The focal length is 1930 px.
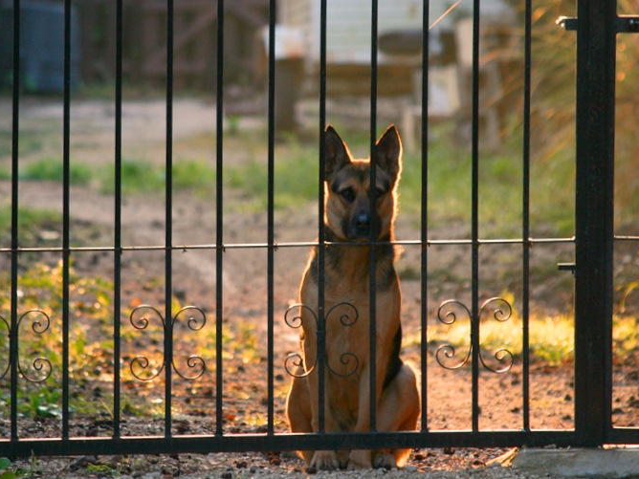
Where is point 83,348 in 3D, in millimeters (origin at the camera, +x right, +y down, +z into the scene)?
(-1651, 764, 13534)

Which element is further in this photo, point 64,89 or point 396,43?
point 396,43

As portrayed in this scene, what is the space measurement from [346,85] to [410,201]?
50.3ft

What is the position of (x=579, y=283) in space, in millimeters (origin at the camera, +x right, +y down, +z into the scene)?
(1178, 200, 8750)

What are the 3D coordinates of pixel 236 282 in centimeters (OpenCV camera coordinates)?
(-85, 44, 1983)

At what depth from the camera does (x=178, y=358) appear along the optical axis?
14.6 metres

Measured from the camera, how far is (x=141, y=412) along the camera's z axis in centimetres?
1144

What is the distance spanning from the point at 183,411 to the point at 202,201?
1606 cm

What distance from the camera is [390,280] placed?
31.0ft

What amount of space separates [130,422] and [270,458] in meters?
1.21

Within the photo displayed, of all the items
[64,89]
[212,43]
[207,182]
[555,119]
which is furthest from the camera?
[212,43]

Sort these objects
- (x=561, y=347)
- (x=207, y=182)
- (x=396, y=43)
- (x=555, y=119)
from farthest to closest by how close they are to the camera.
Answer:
(x=396, y=43), (x=207, y=182), (x=555, y=119), (x=561, y=347)

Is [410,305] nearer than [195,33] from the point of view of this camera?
Yes

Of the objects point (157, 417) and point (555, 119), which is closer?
point (157, 417)

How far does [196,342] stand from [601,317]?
23.6 feet

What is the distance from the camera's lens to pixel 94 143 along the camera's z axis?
125 feet

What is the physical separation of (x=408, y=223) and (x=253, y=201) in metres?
4.48

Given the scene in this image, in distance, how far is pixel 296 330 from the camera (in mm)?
16924

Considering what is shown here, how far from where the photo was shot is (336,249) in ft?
32.3

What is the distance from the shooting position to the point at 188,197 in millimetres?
28529

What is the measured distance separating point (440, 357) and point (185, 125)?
29750mm

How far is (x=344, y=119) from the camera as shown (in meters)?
41.1

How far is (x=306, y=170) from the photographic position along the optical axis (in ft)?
99.5
